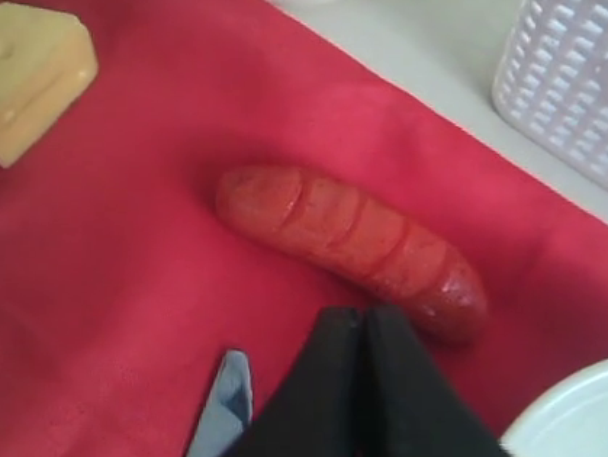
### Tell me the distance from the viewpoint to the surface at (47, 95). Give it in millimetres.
241 millimetres

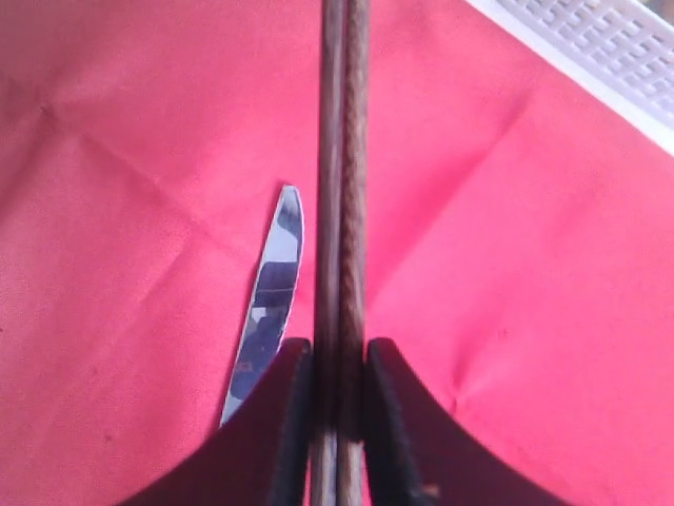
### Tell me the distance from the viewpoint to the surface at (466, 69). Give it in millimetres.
221 millimetres

